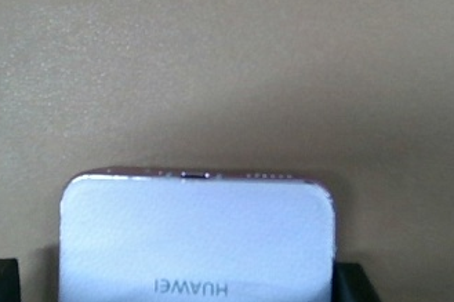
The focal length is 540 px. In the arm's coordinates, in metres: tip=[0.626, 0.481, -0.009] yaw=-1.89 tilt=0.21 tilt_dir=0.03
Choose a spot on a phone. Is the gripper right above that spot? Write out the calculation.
Phone: at (196, 295)
Spot straight below the gripper: (182, 276)
Offset right in the picture: about 0.006 m
Offset up in the picture: about 0.001 m
Picture right, in the arm's axes = (cos(yaw), sin(yaw)) = (cos(-1.89), sin(-1.89)) = (-0.314, -0.949)
Picture up, in the arm's axes = (-sin(yaw), cos(yaw)) = (0.949, -0.314)
Move = offset right * picture right + offset up * picture up = 0.006 * (-0.314, -0.949) + 0.001 * (0.949, -0.314) = (-0.001, -0.006) m
Goal = tip + move = (0.626, 0.481) + (-0.001, -0.006) = (0.625, 0.475) m
Distance to move = sqrt((-0.001)^2 + (-0.006)^2) = 0.006 m
Lined up (within 0.02 m)? 0.006 < 0.02, so yes
